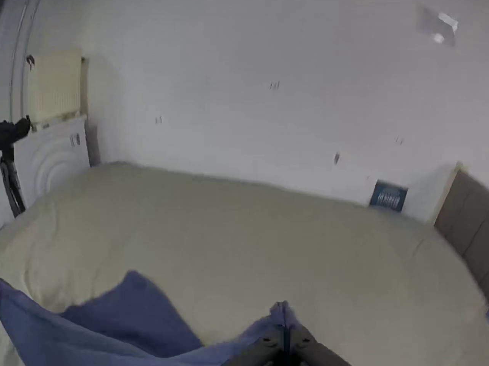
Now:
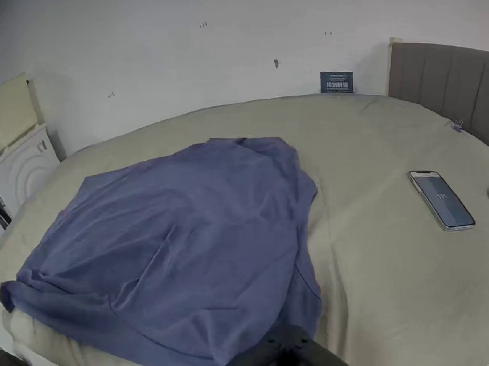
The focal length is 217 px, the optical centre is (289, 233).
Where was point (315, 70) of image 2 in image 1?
[372, 177]
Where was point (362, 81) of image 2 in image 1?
[413, 200]
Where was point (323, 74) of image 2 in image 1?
[379, 184]
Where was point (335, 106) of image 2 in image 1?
[382, 244]
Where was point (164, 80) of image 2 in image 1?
[216, 131]
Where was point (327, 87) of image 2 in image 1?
[378, 199]
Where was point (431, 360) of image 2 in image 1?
out of view
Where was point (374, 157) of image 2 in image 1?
out of view
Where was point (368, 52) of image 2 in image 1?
[430, 172]
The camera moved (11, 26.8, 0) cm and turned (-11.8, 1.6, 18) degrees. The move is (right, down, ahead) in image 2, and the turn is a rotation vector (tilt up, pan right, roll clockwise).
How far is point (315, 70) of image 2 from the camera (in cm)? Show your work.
Same point in image 1: (372, 177)
Lens distortion: too large to triangulate
Estimated depth ≈ 91.0 cm
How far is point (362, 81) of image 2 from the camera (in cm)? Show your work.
Same point in image 1: (413, 200)
Lens distortion: too large to triangulate
Estimated depth ≈ 95.1 cm
